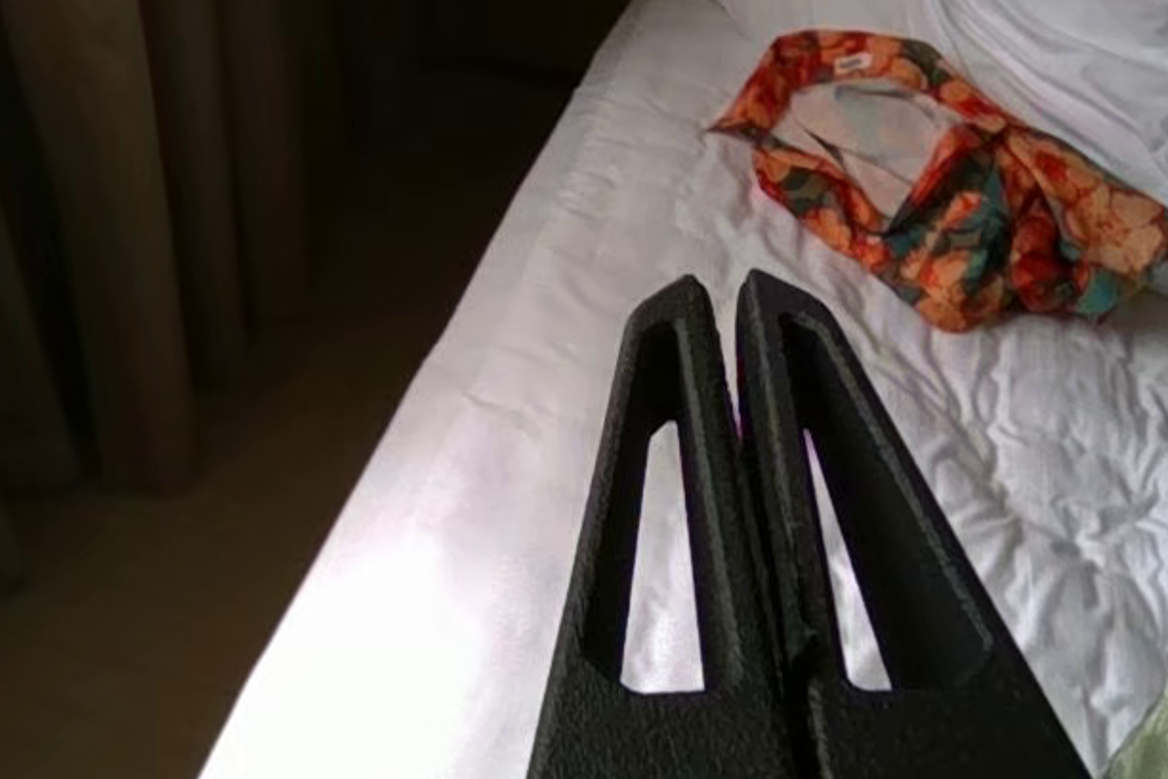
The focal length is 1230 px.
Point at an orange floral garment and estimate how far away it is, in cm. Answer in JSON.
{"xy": [1018, 230], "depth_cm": 109.1}
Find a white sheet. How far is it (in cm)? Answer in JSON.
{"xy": [1119, 445], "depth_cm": 103.1}
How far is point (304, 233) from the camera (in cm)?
181.0
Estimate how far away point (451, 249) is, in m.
2.123
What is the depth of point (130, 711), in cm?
139.8
